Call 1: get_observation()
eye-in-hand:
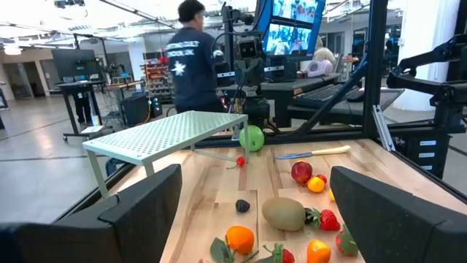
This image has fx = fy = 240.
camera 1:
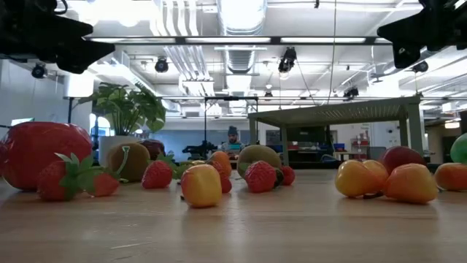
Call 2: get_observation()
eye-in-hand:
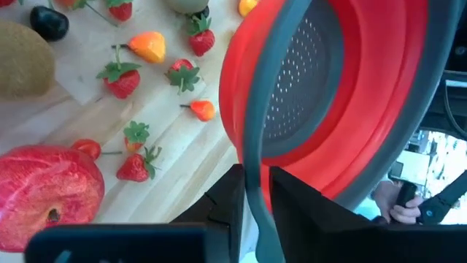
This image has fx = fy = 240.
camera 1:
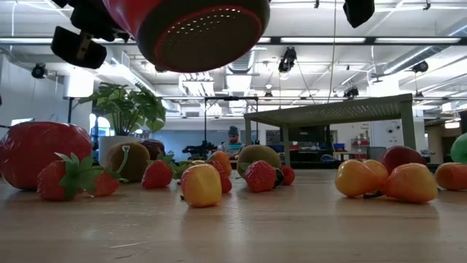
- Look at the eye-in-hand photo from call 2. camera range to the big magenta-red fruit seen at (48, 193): 6in
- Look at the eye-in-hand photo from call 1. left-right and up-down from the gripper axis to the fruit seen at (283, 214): right 3in; down 8in
